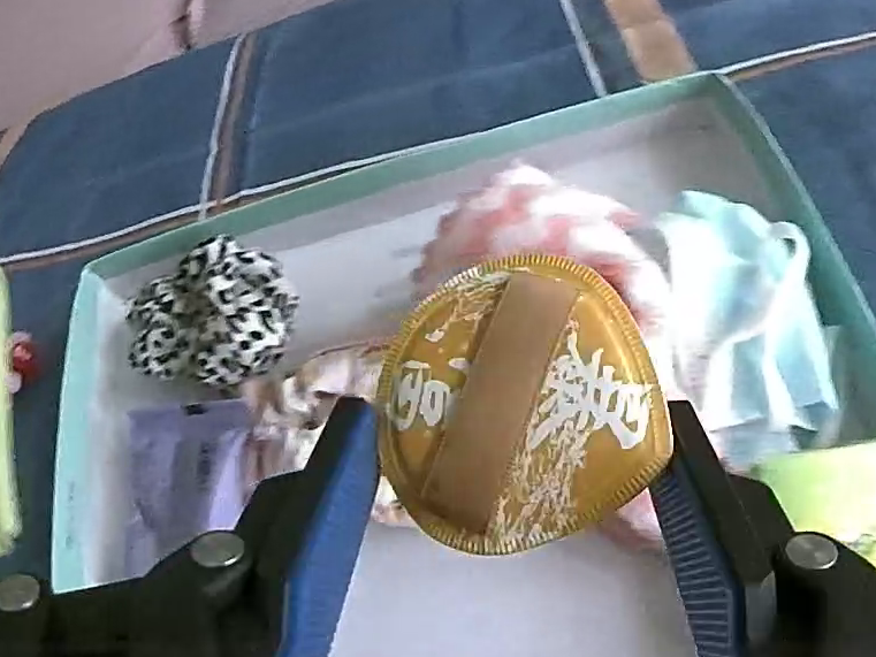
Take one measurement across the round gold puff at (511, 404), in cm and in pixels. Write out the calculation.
Physical size ≈ 4.8 cm
Endpoints: (463, 272), (561, 539)
Size in pixels = √((561 − 463)² + (539 − 272)²) = 284 px
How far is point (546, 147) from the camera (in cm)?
28.2
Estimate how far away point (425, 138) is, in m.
0.320
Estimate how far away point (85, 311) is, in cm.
27.2
